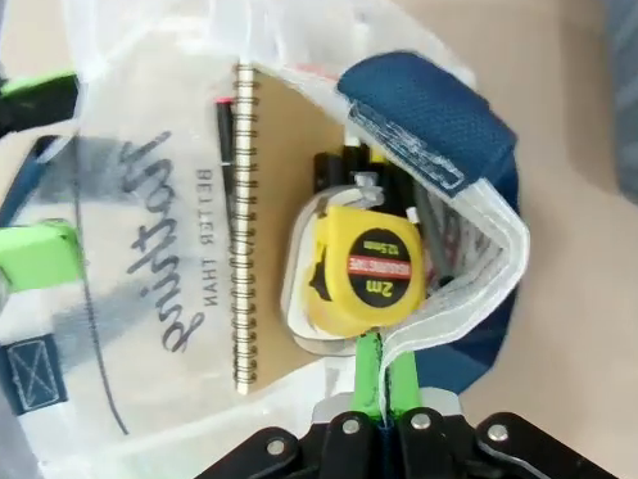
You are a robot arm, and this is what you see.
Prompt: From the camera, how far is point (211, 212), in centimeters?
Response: 26.4

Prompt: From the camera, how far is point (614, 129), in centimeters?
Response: 30.9

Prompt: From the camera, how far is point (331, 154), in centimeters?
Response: 28.1

